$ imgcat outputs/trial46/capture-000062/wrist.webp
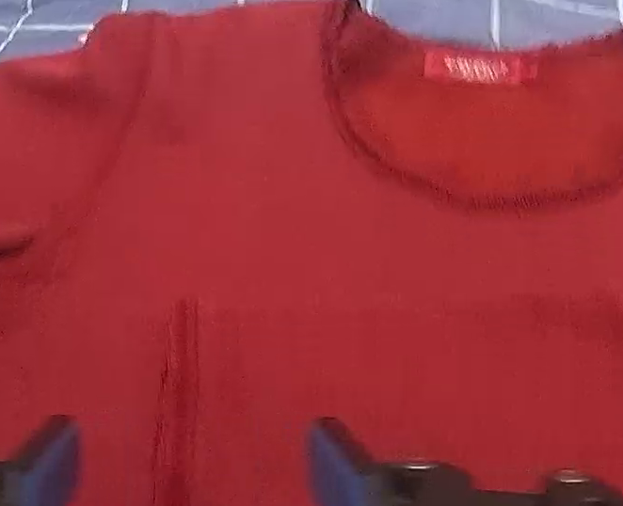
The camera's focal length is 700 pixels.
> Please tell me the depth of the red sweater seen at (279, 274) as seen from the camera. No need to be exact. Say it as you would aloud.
twenty-seven centimetres
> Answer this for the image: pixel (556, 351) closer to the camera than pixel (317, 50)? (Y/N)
Y
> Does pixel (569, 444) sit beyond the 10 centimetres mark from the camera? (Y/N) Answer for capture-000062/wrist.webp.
Y
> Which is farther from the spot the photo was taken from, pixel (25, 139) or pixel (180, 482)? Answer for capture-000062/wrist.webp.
pixel (25, 139)
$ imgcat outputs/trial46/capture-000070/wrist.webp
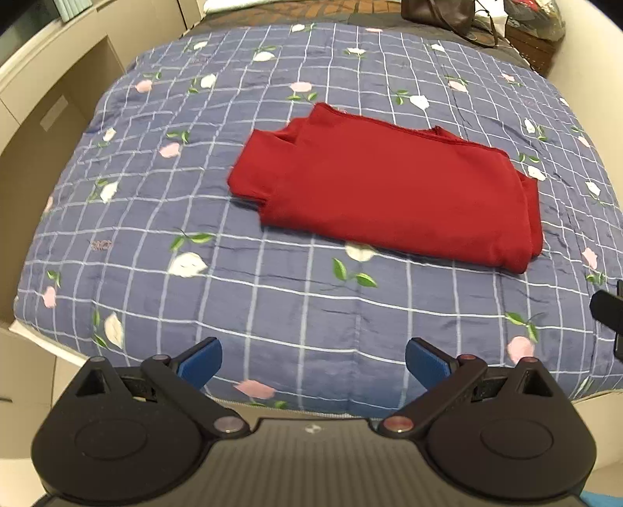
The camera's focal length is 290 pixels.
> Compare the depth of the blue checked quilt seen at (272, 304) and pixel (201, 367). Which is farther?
the blue checked quilt seen at (272, 304)
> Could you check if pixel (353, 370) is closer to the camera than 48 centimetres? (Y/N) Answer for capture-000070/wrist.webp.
Y
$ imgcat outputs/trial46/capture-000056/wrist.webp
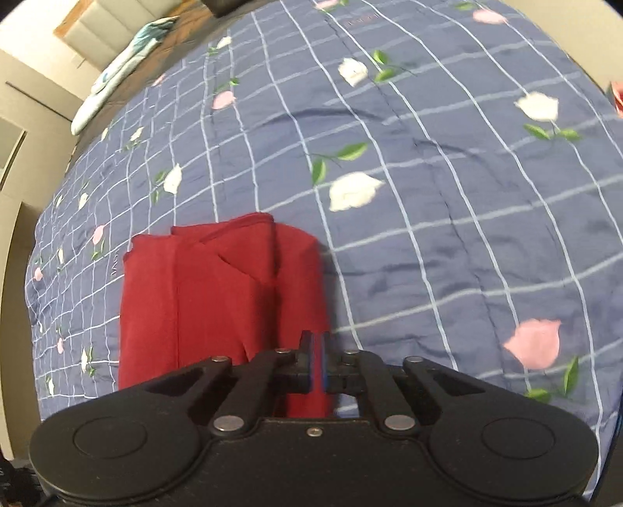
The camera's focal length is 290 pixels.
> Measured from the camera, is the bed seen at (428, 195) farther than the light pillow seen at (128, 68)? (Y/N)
N
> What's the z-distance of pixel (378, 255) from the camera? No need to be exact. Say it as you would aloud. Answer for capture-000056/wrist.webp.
twenty-four centimetres
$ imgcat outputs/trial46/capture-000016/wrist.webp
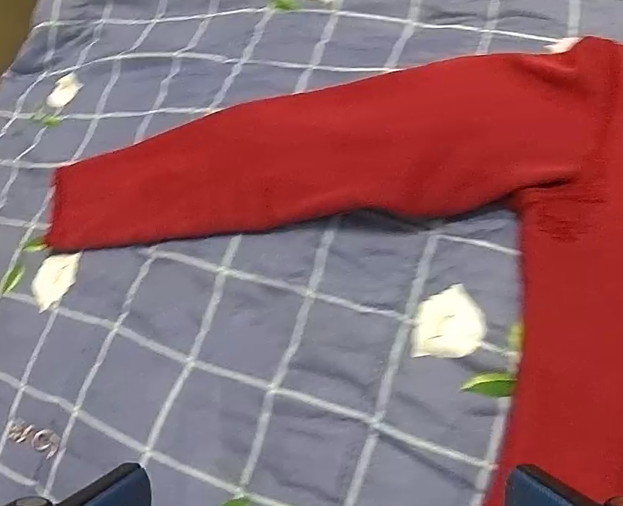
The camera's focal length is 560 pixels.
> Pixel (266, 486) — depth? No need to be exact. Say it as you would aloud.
thirty-two centimetres
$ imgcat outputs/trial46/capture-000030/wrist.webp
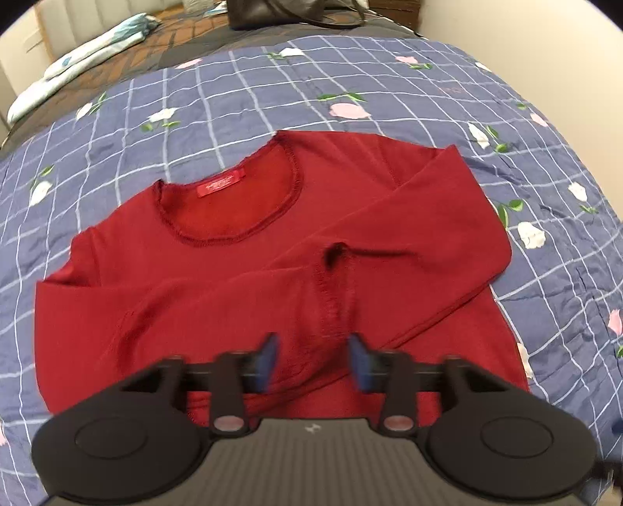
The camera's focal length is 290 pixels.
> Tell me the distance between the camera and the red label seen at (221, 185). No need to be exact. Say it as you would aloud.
twenty-nine centimetres
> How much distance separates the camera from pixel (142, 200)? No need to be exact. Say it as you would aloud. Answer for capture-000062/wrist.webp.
twenty-nine centimetres
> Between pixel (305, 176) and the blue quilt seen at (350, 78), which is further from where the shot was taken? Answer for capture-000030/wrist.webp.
the blue quilt seen at (350, 78)
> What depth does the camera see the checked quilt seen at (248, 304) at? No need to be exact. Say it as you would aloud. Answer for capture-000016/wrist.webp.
thirty-nine centimetres
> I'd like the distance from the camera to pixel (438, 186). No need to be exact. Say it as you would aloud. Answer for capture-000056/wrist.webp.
twenty-four centimetres
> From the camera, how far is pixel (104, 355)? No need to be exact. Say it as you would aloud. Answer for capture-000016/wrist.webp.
forty centimetres
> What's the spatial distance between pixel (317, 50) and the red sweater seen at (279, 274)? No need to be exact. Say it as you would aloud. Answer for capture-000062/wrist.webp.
twelve centimetres
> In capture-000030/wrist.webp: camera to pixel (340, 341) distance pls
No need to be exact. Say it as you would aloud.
twenty-one centimetres
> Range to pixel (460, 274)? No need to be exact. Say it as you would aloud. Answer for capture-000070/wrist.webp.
thirty-eight centimetres
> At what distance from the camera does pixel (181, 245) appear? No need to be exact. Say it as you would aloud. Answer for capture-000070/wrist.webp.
forty-two centimetres
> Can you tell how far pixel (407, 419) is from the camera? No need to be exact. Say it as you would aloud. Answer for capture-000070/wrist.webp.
six centimetres
